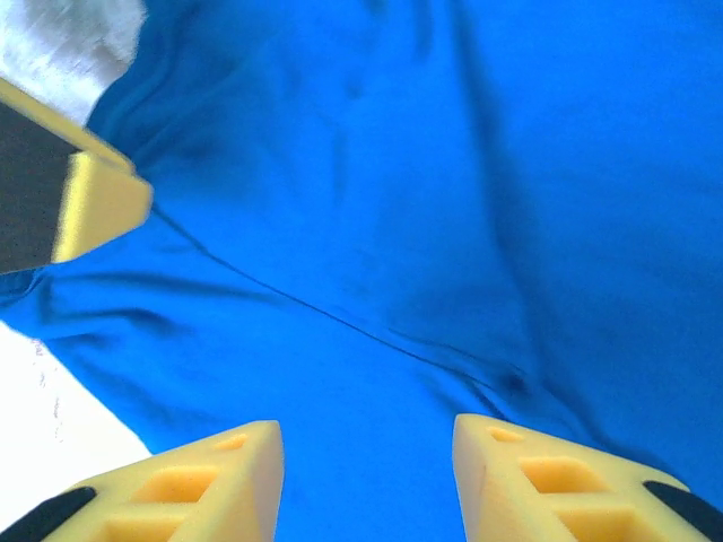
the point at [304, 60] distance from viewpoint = 196 mm
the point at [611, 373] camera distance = 148 mm
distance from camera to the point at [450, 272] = 165 mm
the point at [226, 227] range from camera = 193 mm
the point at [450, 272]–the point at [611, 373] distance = 64 mm
